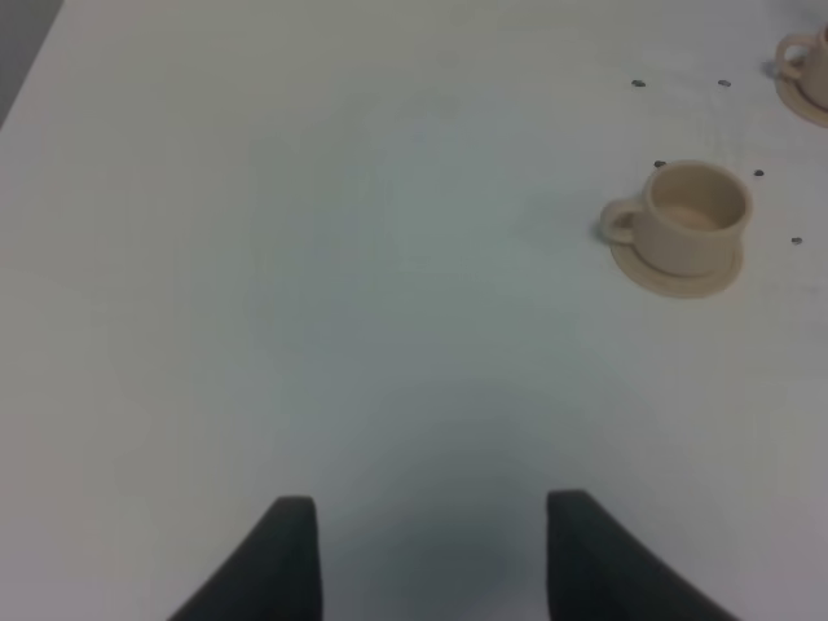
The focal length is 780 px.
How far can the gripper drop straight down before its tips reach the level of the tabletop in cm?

19.3 cm

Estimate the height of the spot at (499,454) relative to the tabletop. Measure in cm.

0.0 cm

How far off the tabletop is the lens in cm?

31.2 cm

